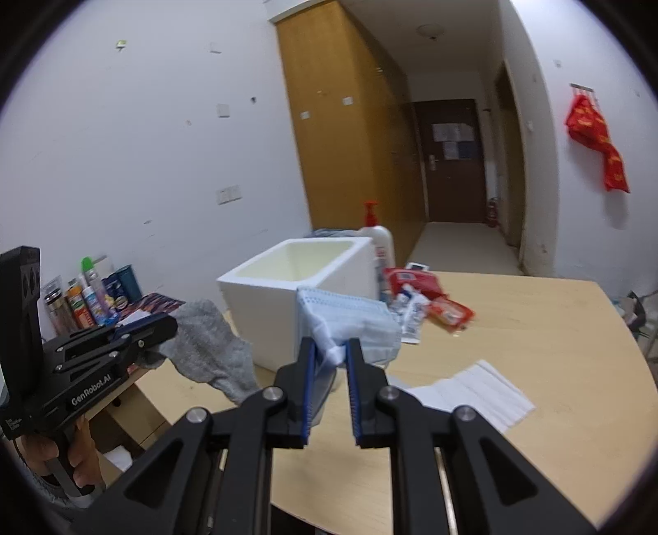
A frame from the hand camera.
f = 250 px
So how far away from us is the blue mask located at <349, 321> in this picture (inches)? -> Its depth is about 5.4 in.
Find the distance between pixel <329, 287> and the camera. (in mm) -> It's roughly 292 mm from the lens.
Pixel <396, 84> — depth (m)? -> I'd say 2.338 m.
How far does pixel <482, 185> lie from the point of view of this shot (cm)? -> Approximately 323.3 cm.
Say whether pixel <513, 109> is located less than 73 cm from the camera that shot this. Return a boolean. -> False
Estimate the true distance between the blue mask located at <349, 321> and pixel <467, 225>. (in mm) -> Somewhere around 4132 mm.
